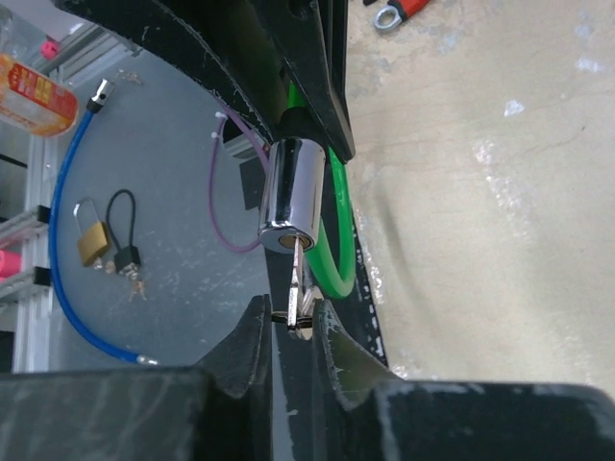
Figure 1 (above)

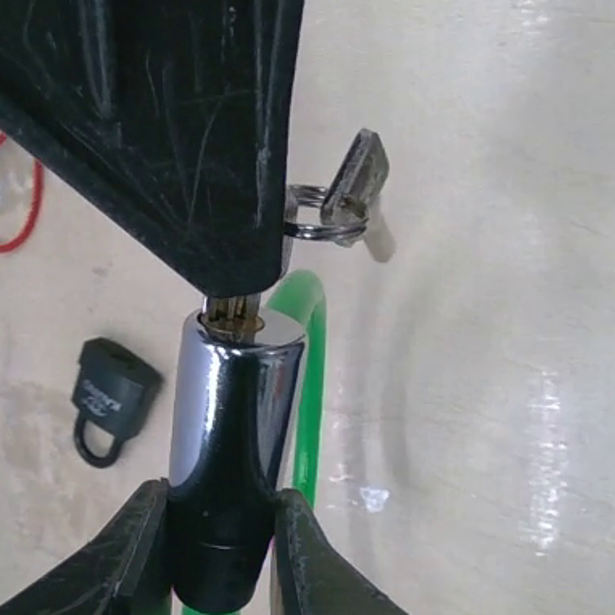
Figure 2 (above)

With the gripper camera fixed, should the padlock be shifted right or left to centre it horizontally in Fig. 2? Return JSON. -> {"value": "right"}
